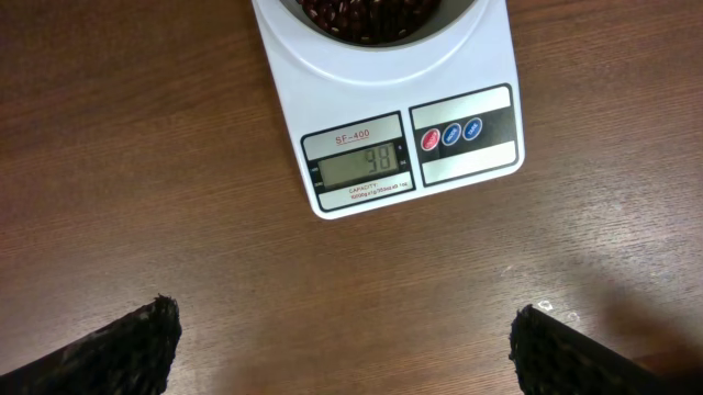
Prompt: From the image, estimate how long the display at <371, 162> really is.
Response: 5.1 cm

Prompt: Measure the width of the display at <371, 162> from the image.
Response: 1.9 cm

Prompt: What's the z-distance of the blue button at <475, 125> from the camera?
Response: 23.8 cm

